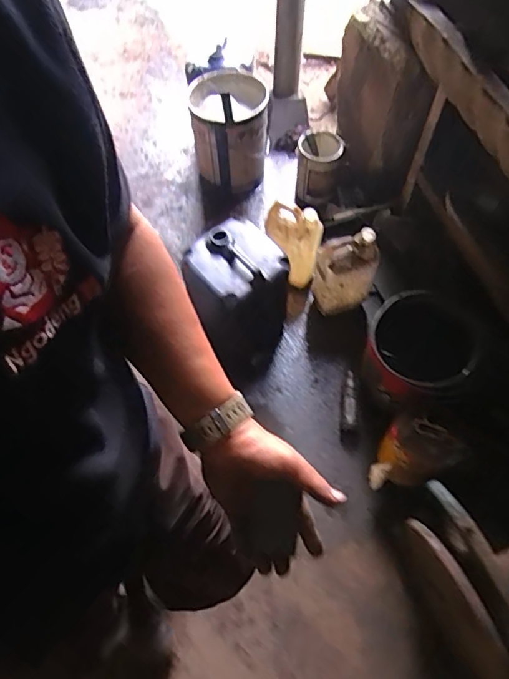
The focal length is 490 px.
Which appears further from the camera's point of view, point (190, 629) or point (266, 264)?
point (266, 264)

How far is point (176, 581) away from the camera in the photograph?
794 millimetres

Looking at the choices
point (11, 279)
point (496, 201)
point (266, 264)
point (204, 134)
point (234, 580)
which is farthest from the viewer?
point (204, 134)

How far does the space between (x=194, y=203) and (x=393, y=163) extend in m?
0.777

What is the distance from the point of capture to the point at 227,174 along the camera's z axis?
70.53 inches

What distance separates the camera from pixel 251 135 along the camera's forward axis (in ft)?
5.760

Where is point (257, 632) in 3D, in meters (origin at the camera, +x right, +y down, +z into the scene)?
(0.007, 0.715, 1.197)

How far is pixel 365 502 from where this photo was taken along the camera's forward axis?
1.370 m

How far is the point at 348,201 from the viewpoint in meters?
1.989

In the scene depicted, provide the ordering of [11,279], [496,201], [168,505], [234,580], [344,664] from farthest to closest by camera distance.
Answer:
[496,201]
[344,664]
[234,580]
[168,505]
[11,279]

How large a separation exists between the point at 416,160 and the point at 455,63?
616 millimetres

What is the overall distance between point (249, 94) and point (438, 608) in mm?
1735

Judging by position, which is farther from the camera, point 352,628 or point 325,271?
point 325,271

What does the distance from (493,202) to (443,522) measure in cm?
102.8

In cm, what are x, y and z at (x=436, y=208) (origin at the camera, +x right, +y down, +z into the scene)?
(60.9, -43.6, 163.5)

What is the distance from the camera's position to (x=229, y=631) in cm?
120.1

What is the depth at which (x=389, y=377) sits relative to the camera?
4.292 ft

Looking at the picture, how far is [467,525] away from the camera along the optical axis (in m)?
1.020

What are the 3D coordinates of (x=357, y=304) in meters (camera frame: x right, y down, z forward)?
(0.347, -0.119, 1.659)

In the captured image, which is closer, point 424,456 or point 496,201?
point 424,456

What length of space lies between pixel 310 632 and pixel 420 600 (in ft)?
0.912

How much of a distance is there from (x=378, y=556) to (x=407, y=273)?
90.4cm

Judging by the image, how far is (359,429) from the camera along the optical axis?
1.494 meters
